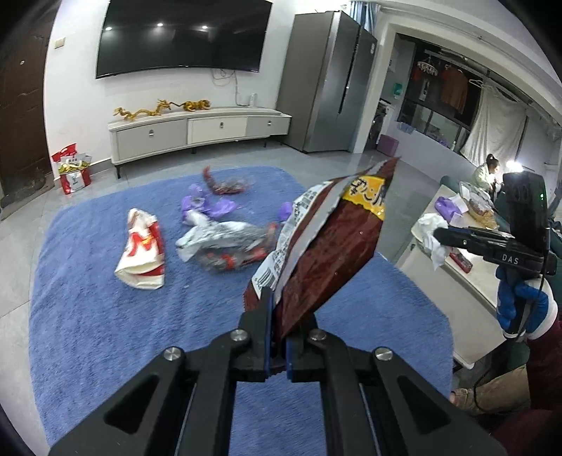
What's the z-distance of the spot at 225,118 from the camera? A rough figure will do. Around 1.66 meters
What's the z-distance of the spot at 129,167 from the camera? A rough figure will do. Around 1.42 meters
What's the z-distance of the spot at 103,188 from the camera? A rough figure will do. Around 1.16 meters
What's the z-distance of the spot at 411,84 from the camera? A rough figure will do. Around 2.67 meters
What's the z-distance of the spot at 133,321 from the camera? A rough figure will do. Around 0.20 meters
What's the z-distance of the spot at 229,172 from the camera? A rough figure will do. Around 0.51 meters
